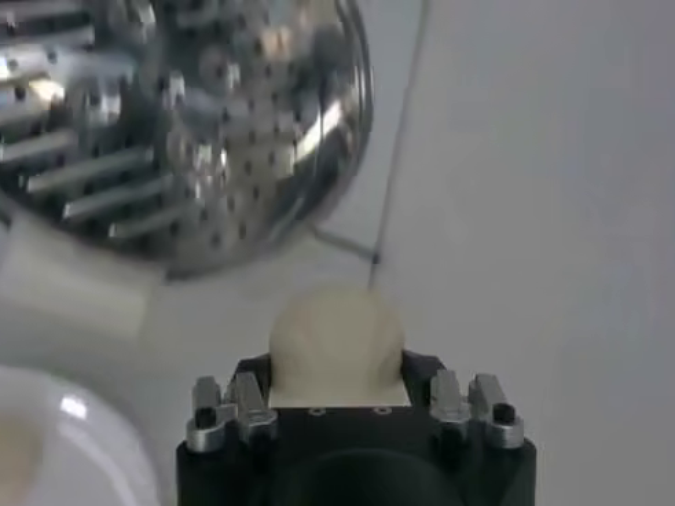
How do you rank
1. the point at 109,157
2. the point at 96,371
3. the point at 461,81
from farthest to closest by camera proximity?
the point at 461,81
the point at 96,371
the point at 109,157

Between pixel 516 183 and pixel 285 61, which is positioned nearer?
pixel 285 61

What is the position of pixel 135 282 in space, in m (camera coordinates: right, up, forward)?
(-0.121, -0.018, 0.265)

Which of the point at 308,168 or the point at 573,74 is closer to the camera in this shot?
the point at 308,168

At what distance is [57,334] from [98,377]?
2.17 inches

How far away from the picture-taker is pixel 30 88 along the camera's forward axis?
0.953 feet

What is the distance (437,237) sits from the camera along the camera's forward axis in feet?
1.95

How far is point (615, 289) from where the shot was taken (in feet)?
1.93

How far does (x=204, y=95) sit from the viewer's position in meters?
0.36

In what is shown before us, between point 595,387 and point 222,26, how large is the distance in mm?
578

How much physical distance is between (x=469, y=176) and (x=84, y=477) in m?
0.53

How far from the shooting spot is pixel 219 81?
364 mm

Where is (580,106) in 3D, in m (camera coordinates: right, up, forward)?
(0.302, 0.182, 0.576)

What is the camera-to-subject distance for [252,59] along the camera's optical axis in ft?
1.25

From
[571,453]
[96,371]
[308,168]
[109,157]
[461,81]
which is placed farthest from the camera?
[461,81]

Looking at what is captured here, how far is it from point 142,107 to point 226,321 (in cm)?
24.4

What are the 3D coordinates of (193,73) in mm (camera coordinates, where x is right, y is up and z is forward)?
(-114, 141, 354)

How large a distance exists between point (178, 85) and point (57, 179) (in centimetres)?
11.5

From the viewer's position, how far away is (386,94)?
65.1 cm

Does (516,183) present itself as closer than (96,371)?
No

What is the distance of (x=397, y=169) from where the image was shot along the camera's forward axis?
64.2cm

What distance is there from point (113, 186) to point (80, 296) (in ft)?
0.31

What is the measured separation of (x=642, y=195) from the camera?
610mm
